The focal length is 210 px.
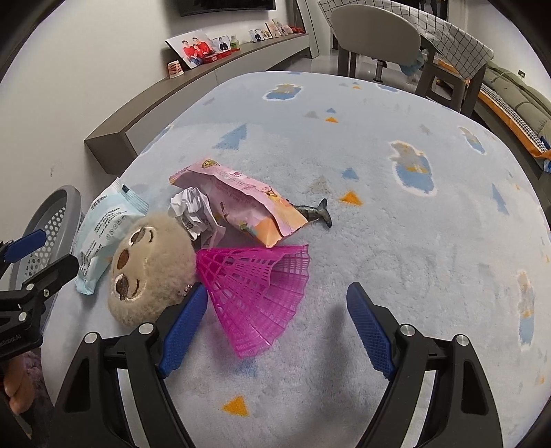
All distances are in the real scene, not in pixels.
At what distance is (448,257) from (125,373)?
266 mm

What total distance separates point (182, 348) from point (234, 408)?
0.186ft

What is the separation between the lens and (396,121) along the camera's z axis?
0.235m

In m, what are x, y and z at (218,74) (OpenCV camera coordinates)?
(-0.269, -0.739, 0.745)

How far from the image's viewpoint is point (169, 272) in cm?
10.3

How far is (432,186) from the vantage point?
6.64 inches

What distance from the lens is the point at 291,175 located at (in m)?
0.183

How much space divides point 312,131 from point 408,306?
0.203 m

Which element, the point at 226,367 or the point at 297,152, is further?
the point at 297,152

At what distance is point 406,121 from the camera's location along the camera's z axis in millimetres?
236

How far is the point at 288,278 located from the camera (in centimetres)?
13.1

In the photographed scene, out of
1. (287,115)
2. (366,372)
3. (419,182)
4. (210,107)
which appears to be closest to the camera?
(366,372)

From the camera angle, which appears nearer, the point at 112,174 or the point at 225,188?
the point at 225,188

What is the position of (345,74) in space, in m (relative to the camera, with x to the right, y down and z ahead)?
(0.353, -0.821, 0.809)

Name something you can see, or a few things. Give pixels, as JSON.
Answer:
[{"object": "pink mesh fan", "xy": [262, 286]}]

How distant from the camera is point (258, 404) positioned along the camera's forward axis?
0.094 m

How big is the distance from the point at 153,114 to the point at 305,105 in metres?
0.564

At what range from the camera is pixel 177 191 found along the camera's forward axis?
7.31 inches
